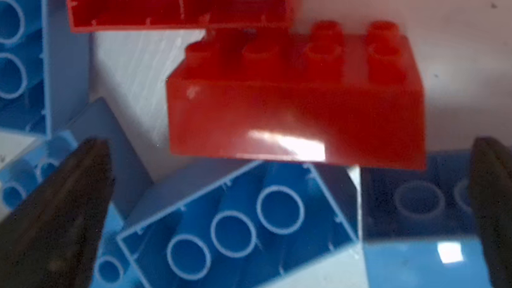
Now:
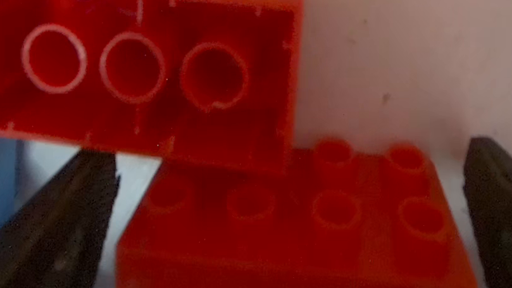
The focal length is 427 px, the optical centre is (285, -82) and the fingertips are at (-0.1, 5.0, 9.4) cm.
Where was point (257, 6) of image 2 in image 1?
out of view
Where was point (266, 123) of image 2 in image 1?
out of view
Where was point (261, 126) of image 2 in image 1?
out of view
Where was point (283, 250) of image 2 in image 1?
[286, 77]
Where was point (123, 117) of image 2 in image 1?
[169, 6]
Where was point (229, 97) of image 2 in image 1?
out of view
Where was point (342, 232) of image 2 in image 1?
[327, 61]
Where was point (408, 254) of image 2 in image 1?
[375, 71]
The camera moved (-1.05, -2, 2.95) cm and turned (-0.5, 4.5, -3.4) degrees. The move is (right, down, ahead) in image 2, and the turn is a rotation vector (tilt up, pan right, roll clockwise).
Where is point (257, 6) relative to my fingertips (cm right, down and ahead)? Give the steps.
In image 1: out of view, so can't triangulate
Depth by eye ≈ 7.9 cm
Right of the camera = (x − centre x) × depth ÷ focal length = (257 − 285) × 7.9 ÷ 427 = -0.5 cm
Down from the camera = (y − centre y) × depth ÷ focal length = (6 − (-82)) × 7.9 ÷ 427 = 1.6 cm
From the fingertips = (right, down, depth) − fingertips = (-0.5, 1.6, 7.9) − (-0.1, 5.0, 9.4) = (-0.4, -3.4, -1.5) cm
Would the fingertips close on that exact spot? no
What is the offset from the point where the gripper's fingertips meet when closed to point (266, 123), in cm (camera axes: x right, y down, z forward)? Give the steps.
In image 1: out of view, so can't triangulate
Depth by eye ≈ 8.6 cm
Right of the camera ≈ -0.4 cm
Down from the camera ≈ 3.9 cm
From the fingertips = (right, down, depth) − fingertips = (-0.4, 3.9, 8.6) − (-0.1, 5.0, 9.4) = (-0.3, -1.1, -0.8) cm
Would the fingertips close on that exact spot? maybe
